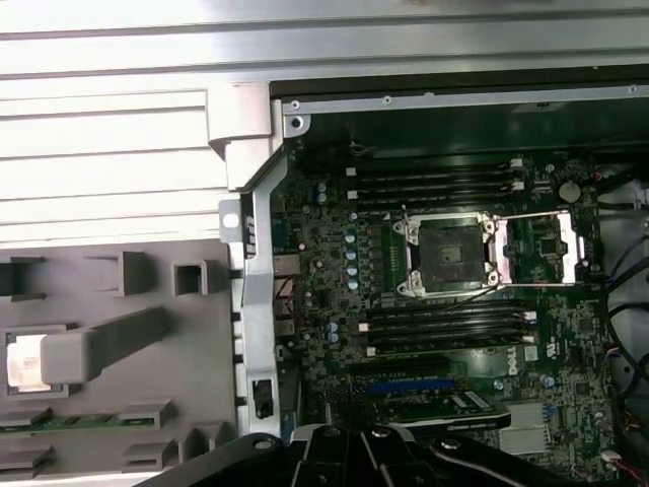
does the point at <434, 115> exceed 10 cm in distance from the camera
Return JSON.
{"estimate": true}
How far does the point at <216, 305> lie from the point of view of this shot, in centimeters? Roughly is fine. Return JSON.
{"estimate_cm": 37}
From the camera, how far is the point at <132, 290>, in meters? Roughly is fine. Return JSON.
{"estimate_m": 0.35}
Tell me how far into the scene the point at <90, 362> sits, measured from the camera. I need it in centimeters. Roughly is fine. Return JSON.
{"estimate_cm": 24}
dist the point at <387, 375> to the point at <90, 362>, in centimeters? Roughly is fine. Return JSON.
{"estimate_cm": 24}
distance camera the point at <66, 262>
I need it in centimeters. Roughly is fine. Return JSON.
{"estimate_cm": 37}
